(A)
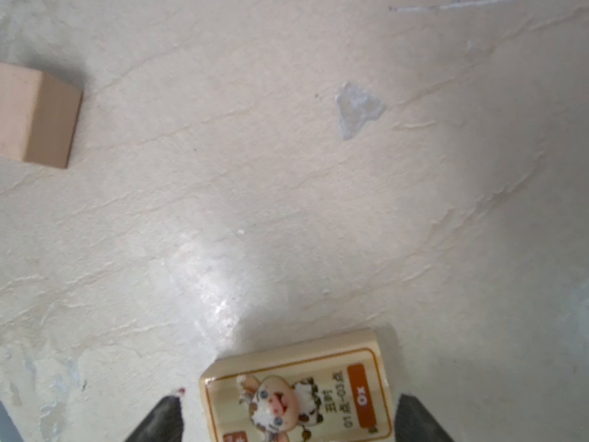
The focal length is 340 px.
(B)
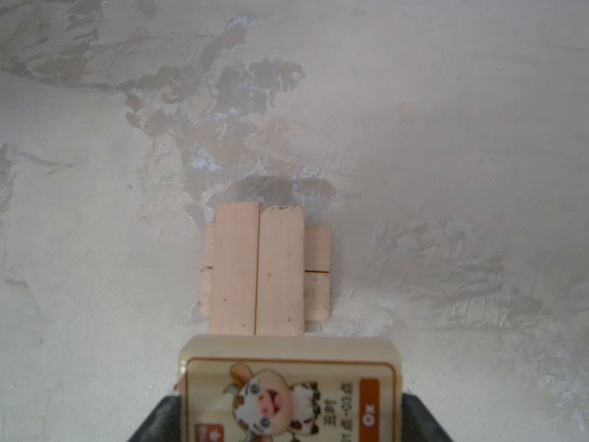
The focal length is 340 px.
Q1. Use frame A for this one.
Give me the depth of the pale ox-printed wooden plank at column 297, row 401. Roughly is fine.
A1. 11 centimeters

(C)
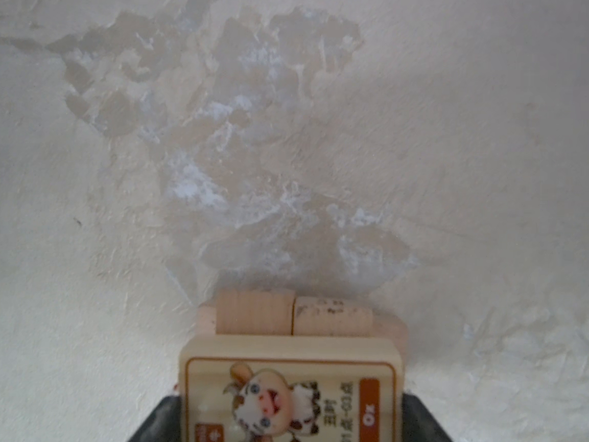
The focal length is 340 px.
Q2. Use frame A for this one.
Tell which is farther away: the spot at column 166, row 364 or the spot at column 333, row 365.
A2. the spot at column 166, row 364

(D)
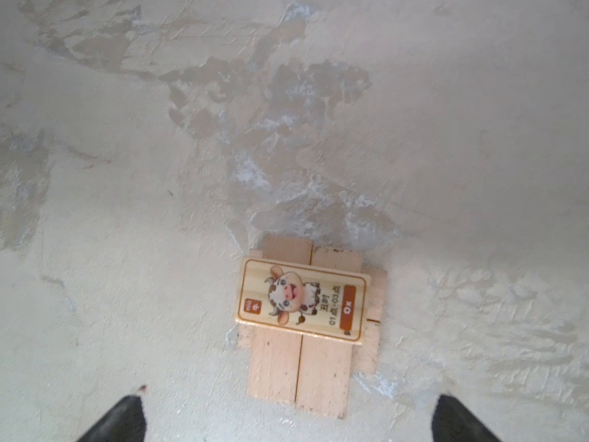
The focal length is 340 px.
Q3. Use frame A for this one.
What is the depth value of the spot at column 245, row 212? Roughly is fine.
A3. 13 centimeters

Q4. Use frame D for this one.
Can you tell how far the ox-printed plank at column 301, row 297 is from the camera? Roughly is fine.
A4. 15 centimeters

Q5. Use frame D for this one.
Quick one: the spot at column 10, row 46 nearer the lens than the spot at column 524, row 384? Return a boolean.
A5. false

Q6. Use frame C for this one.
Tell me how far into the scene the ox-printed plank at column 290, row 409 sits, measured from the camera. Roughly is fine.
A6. 9 centimeters

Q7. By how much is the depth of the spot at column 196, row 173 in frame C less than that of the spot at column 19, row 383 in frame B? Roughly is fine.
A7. 7 centimeters

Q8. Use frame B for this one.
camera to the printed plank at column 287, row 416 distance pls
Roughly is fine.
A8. 9 centimeters

